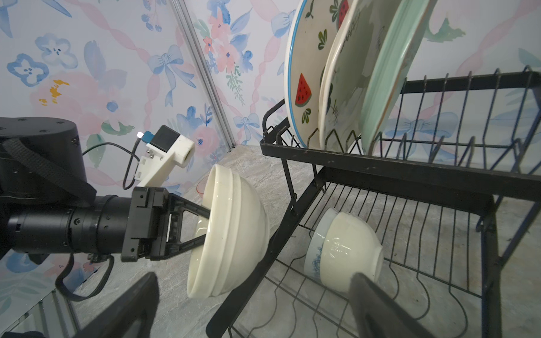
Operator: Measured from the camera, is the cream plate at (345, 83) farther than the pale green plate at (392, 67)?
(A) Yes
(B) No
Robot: (A) Yes
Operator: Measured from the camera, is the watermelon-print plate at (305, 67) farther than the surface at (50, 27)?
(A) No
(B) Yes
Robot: (A) No
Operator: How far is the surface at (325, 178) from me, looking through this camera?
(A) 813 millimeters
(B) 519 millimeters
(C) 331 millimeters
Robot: (B) 519 millimeters
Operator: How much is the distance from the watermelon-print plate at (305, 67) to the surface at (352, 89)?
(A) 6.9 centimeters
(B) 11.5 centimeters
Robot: (A) 6.9 centimeters
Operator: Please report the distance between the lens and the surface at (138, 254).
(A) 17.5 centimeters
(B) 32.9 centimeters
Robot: (A) 17.5 centimeters
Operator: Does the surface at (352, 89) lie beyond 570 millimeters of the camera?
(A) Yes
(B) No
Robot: (B) No
